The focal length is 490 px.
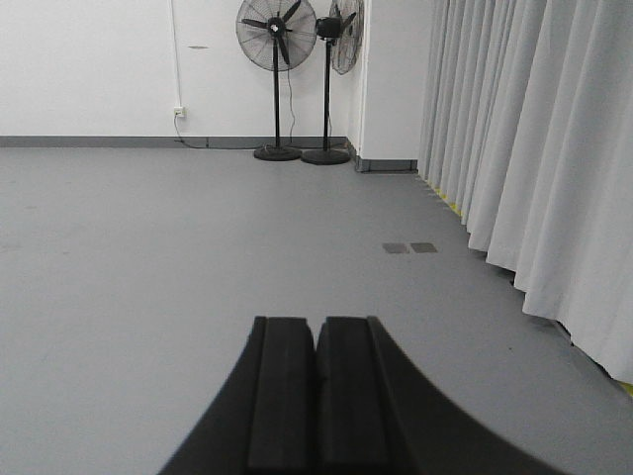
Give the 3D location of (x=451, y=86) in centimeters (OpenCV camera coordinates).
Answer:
(80.7, -79.6, 286.3)

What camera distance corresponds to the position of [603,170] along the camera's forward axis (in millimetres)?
1538

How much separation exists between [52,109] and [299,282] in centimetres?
300.7

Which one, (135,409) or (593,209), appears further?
(593,209)

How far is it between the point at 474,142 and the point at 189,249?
1.471m

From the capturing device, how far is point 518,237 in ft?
6.553

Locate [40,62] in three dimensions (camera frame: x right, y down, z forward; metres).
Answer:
(-2.098, -1.234, 3.806)

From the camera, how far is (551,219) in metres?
1.658

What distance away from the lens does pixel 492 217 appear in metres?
2.154

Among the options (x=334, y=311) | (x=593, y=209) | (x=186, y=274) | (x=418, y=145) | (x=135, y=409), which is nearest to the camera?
(x=135, y=409)

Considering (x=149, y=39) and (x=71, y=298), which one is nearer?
(x=71, y=298)

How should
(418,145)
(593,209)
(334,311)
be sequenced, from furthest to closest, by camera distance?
(418,145)
(334,311)
(593,209)

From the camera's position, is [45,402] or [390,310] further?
[390,310]

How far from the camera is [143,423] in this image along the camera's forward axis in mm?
1322

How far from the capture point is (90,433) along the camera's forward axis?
1283 millimetres

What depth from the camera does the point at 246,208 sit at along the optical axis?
2822 mm

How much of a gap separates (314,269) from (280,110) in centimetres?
220.8

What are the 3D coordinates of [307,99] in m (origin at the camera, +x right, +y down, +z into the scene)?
(-0.049, -1.006, 3.989)

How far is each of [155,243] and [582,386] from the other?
184.0cm

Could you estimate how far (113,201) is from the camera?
114.58 inches

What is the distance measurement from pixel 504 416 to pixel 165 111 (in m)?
3.483

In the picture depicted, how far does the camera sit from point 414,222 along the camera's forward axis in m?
2.658

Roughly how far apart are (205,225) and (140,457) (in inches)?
58.48
